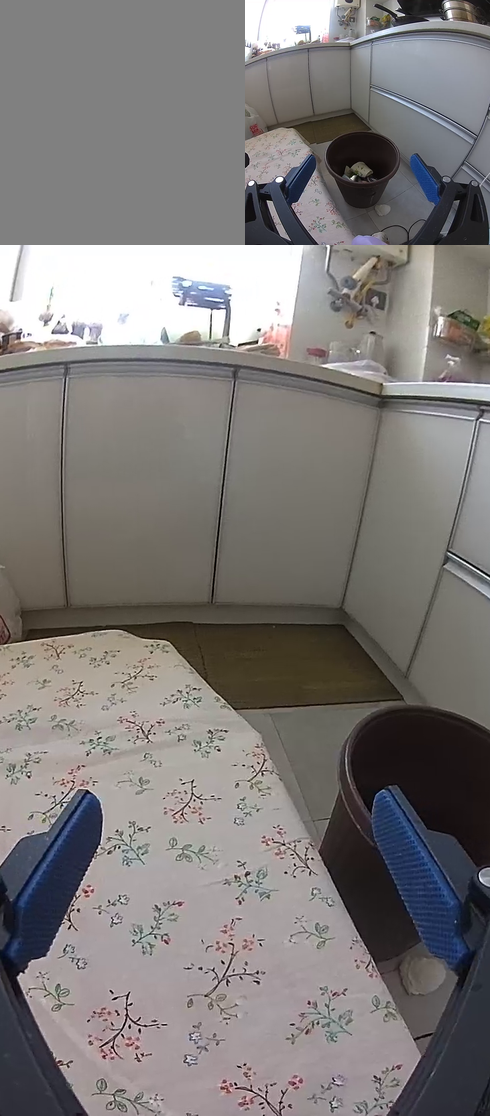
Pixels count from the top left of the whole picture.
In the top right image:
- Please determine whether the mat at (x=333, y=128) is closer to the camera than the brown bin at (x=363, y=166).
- no
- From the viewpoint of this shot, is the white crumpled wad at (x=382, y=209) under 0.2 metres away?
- no
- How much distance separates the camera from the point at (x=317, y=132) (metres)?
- 0.985 metres
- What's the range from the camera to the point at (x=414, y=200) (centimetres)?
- 46.7 centimetres
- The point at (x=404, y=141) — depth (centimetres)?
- 61.8 centimetres
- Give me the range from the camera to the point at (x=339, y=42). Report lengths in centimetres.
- 87.1 centimetres
